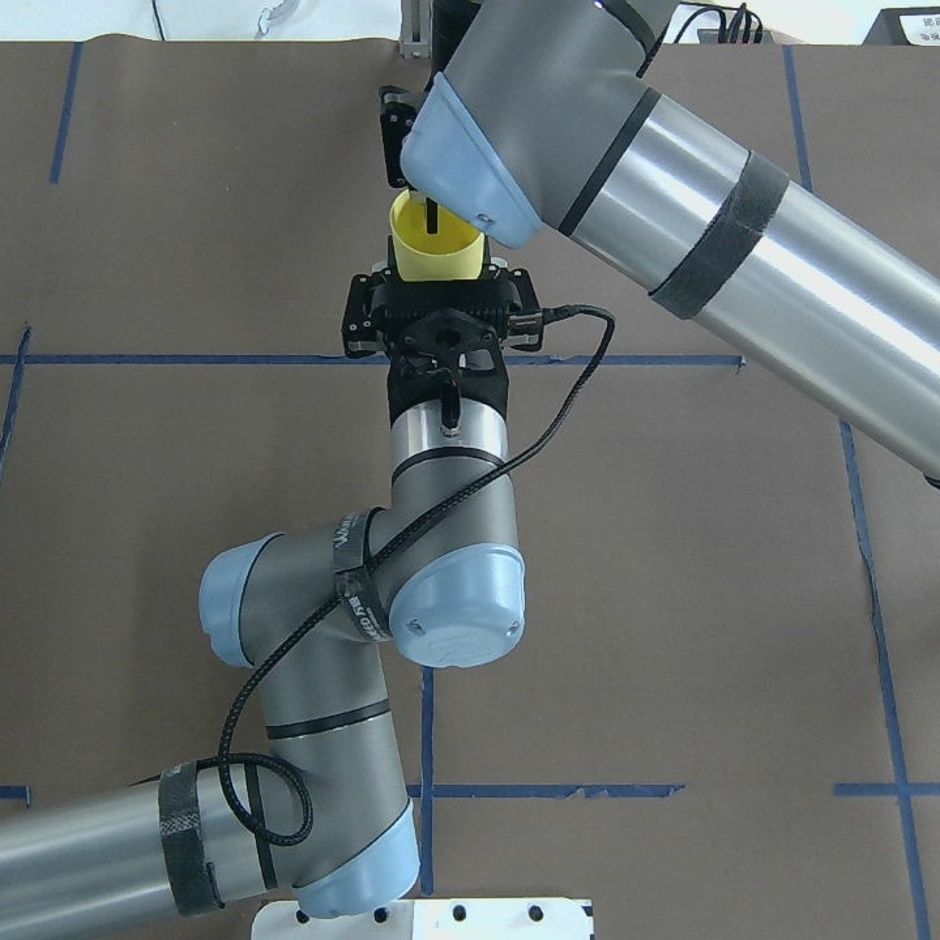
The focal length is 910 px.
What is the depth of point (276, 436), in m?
0.867
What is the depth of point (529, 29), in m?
0.385
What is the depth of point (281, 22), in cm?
119.2
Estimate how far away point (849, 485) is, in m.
0.855
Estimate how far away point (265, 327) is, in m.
0.909
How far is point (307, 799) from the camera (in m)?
0.511
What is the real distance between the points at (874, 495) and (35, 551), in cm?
77.2
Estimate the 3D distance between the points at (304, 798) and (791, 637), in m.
0.480
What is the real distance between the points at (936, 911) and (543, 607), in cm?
39.2
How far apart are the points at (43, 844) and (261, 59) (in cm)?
85.6
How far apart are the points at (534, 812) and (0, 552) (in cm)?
52.3
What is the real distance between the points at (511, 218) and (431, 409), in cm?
16.9
